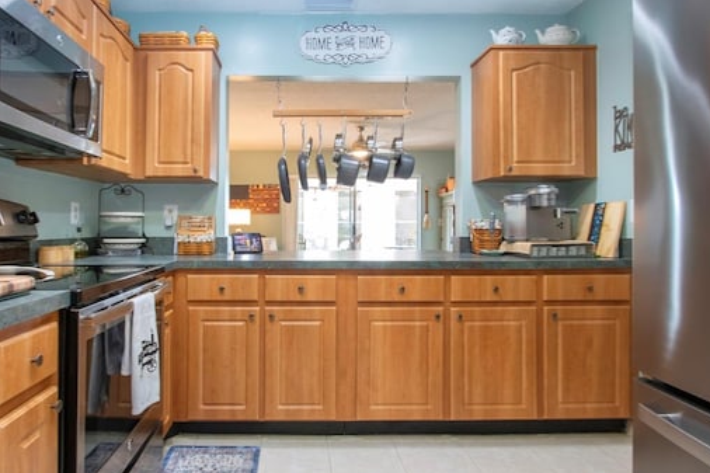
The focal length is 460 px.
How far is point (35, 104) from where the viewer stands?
1487mm

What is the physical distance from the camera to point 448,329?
2304 mm

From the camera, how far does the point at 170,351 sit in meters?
2.24

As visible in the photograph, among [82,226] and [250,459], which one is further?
[82,226]

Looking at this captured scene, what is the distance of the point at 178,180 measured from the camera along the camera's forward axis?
2.75m

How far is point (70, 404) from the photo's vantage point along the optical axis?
1.24m

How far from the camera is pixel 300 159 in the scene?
10.1 feet

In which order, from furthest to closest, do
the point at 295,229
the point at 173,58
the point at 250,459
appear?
the point at 295,229 → the point at 173,58 → the point at 250,459

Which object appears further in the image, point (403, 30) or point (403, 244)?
point (403, 244)

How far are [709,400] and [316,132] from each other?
577 centimetres

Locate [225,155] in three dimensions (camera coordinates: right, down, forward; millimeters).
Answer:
(-822, -517, 2887)

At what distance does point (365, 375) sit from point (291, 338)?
415 mm

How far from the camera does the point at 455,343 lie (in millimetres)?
2298

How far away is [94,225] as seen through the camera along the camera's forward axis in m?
2.76

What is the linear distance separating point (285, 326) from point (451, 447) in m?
1.00

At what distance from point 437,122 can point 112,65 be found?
13.1 ft

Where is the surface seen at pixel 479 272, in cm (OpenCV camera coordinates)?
(63, 18, 230)

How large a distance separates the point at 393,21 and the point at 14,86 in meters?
2.19

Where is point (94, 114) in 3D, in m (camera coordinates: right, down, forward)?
(-1.05, -0.49, 1.84)

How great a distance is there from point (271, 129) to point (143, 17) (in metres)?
3.14

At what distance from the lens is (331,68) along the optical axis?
2.89m

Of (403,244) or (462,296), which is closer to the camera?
(462,296)

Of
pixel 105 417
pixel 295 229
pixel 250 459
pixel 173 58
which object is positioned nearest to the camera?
pixel 105 417
